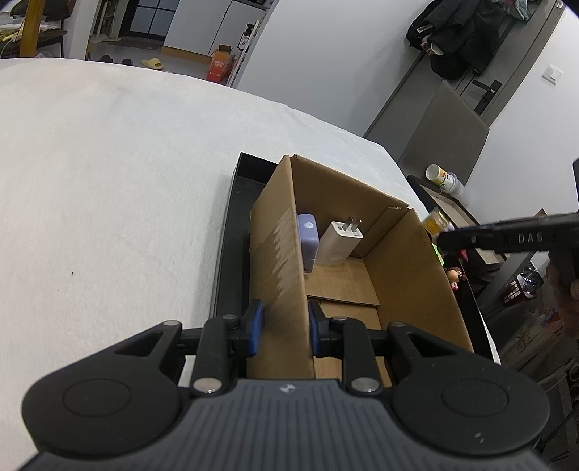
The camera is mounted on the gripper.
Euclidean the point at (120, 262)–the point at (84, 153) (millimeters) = 177
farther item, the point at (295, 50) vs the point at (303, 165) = point at (295, 50)
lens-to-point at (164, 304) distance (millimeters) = 194
